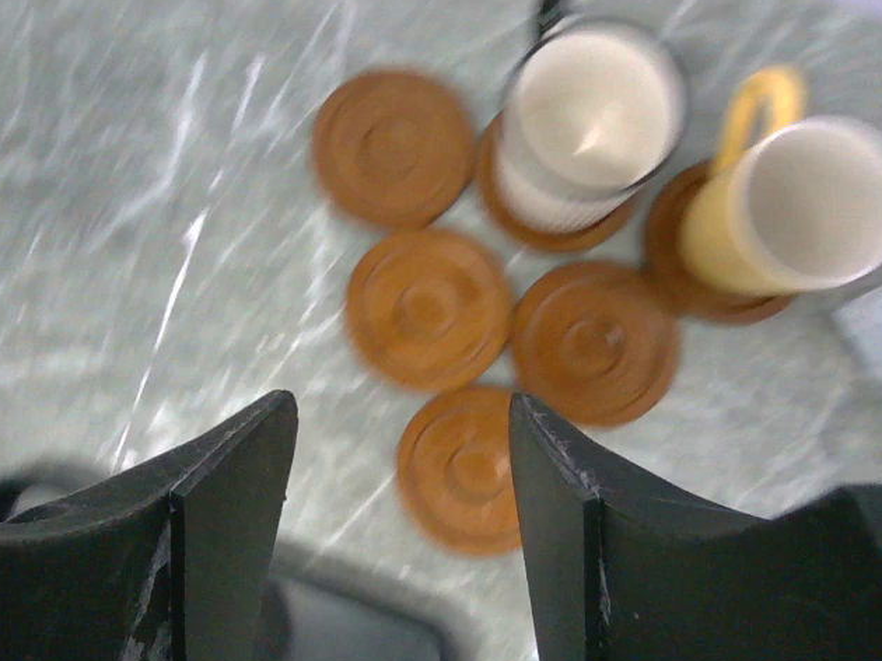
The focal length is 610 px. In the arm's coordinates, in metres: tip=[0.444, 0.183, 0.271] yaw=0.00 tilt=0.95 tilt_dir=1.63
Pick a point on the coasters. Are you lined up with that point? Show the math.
Coasters: at (427, 307)
Spot straight below the gripper: (447, 387)
Offset right in the image ~ -0.013 m
Offset up in the image ~ 0.052 m
Image right, in the arm's axes = (cos(yaw), sin(yaw)) = (cos(0.00), sin(0.00)) = (1.000, 0.000)
Image up, in the arm's axes = (-sin(yaw), cos(yaw)) = (0.000, 1.000)
Move = offset right * image right + offset up * image up = -0.013 * (1.000, 0.000) + 0.052 * (0.000, 1.000) = (-0.013, 0.052) m
Target = tip + move = (0.444, 0.183) + (-0.013, 0.052) = (0.431, 0.235) m
Distance to move = sqrt((-0.013)**2 + 0.052**2) = 0.054 m
Lined up (within 0.02 m)? 0.054 >= 0.02, so no
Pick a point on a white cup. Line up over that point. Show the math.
White cup: at (595, 115)
Spot straight below the gripper: (447, 387)
Offset right in the image ~ 0.080 m
Offset up in the image ~ 0.141 m
Image right, in the arm's axes = (cos(yaw), sin(yaw)) = (cos(0.00), sin(0.00)) = (1.000, 0.000)
Image up, in the arm's axes = (-sin(yaw), cos(yaw)) = (0.000, 1.000)
Move = offset right * image right + offset up * image up = 0.080 * (1.000, 0.000) + 0.141 * (0.000, 1.000) = (0.080, 0.141) m
Target = tip + move = (0.444, 0.183) + (0.080, 0.141) = (0.524, 0.324) m
Distance to move = sqrt(0.080**2 + 0.141**2) = 0.162 m
Already lined up (within 0.02 m)? 0.162 >= 0.02, so no
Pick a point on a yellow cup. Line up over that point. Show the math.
Yellow cup: at (801, 206)
Spot straight below the gripper: (447, 387)
Offset right in the image ~ 0.197 m
Offset up in the image ~ 0.100 m
Image right, in the arm's axes = (cos(yaw), sin(yaw)) = (cos(0.00), sin(0.00)) = (1.000, 0.000)
Image up, in the arm's axes = (-sin(yaw), cos(yaw)) = (0.000, 1.000)
Move = offset right * image right + offset up * image up = 0.197 * (1.000, 0.000) + 0.100 * (0.000, 1.000) = (0.197, 0.100) m
Target = tip + move = (0.444, 0.183) + (0.197, 0.100) = (0.641, 0.283) m
Distance to move = sqrt(0.197**2 + 0.100**2) = 0.221 m
Already lined up (within 0.02 m)? 0.221 >= 0.02, so no
